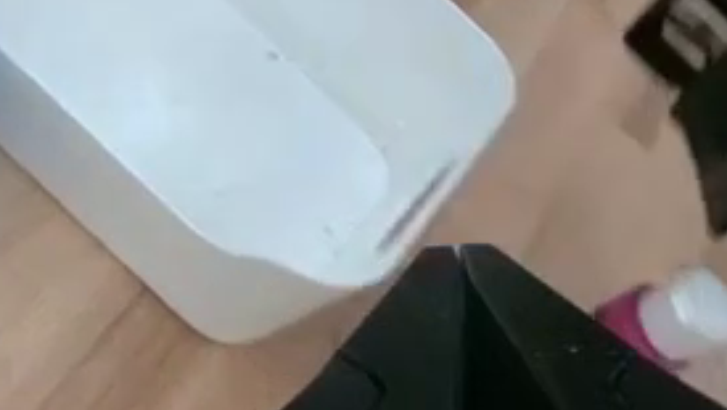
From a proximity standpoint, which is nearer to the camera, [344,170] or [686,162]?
[344,170]

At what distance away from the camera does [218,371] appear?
1.002 ft

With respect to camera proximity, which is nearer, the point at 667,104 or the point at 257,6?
the point at 257,6

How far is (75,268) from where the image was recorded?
0.973 ft

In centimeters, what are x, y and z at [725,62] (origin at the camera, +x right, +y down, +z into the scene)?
(12.4, -4.9, 28.5)

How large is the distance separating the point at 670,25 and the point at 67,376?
0.796ft

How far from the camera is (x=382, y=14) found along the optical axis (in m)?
0.340

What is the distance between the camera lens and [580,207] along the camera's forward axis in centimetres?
43.3

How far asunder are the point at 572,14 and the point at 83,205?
330 mm

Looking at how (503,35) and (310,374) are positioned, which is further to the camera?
(503,35)

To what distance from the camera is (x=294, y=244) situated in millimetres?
338

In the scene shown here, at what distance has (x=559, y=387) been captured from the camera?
0.227 ft

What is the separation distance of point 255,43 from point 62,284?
5.38 inches

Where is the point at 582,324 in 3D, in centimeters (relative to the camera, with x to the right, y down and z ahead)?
(2.1, 1.1, 8.2)

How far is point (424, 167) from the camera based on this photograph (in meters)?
0.356

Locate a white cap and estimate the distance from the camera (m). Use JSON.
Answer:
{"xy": [662, 313], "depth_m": 0.292}

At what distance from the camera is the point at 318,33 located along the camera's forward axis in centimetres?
36.1

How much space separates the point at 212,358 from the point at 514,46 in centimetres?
25.2
